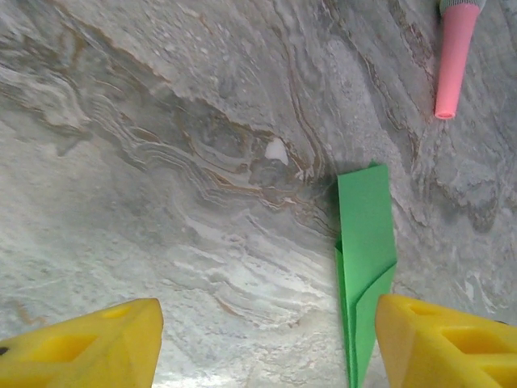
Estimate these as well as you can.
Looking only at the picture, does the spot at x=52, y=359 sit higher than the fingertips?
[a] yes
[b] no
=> b
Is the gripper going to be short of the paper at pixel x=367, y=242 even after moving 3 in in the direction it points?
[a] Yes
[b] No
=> a
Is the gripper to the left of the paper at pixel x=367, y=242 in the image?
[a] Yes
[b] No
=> a
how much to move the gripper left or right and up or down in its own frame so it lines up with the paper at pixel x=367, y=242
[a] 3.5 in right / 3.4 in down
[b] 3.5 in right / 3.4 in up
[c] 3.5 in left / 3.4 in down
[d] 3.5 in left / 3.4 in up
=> a
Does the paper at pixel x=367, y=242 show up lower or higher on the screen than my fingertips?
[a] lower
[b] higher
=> b
